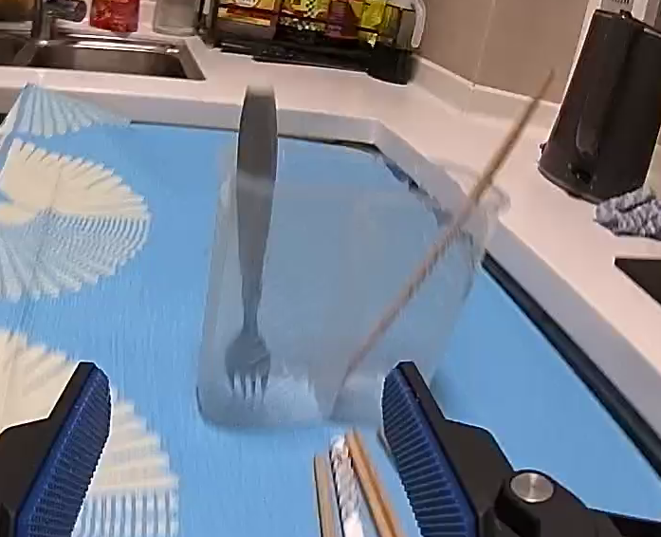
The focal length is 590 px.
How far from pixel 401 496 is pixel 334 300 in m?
0.12

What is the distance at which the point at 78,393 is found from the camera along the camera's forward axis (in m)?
0.10

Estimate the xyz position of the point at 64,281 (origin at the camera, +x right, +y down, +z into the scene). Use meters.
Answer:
(-0.191, 0.011, 0.392)

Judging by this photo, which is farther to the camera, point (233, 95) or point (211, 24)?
point (211, 24)

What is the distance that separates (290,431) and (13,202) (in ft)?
1.03

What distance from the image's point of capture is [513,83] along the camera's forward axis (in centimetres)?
99.0

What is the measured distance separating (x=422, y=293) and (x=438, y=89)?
82.5 cm

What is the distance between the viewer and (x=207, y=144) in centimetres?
67.9

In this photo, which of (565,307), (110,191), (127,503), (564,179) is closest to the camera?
(127,503)

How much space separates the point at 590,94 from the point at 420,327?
0.48 m

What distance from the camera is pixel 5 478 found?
73mm

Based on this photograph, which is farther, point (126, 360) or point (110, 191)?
point (110, 191)

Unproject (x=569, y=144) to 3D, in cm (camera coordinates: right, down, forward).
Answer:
(31.8, -15.5, 71.1)

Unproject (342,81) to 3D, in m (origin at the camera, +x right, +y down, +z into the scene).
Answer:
(0.028, -0.341, 1.031)

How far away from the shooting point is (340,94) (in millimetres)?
919

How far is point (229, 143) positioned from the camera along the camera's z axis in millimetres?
698

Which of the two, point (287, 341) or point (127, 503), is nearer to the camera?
point (127, 503)

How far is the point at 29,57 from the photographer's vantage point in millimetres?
872

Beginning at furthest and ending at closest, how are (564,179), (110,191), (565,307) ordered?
(564,179) → (110,191) → (565,307)

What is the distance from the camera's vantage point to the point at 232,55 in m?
1.03

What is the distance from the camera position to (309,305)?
30.2 centimetres

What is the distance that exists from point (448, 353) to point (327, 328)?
16.0cm

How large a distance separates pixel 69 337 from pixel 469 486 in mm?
325
